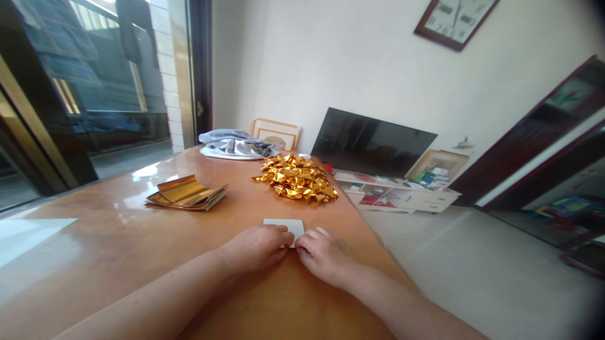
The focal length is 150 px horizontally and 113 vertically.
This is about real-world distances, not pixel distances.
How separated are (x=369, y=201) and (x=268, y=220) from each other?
1945mm

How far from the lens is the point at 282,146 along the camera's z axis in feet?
5.283

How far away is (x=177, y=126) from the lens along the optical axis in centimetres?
127.8

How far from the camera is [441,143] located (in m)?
2.009

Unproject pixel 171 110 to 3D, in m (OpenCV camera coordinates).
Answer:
(-1.052, -0.673, 1.197)

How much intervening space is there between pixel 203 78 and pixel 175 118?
19.26 inches

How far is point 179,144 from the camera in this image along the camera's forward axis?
4.447ft

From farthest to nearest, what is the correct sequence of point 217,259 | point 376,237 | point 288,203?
1. point 288,203
2. point 376,237
3. point 217,259

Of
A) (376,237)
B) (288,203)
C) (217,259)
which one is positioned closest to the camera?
(217,259)

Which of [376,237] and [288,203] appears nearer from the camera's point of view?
[376,237]

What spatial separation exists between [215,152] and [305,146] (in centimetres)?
94.4

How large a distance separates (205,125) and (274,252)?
145.4cm

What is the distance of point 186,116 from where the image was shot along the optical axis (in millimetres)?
1190

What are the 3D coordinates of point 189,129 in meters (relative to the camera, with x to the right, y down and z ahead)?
(-0.943, -0.494, 1.241)

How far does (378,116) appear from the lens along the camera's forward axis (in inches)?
60.33

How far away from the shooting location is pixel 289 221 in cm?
41.7

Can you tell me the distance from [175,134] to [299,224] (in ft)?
5.178

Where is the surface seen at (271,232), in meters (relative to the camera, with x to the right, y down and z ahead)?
(-0.058, 0.140, 0.272)

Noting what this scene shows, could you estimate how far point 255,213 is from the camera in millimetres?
434

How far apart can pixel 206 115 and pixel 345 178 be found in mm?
1446

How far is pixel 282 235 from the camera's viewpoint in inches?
11.04

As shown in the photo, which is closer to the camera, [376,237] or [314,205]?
[376,237]

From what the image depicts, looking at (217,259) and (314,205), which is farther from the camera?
(314,205)
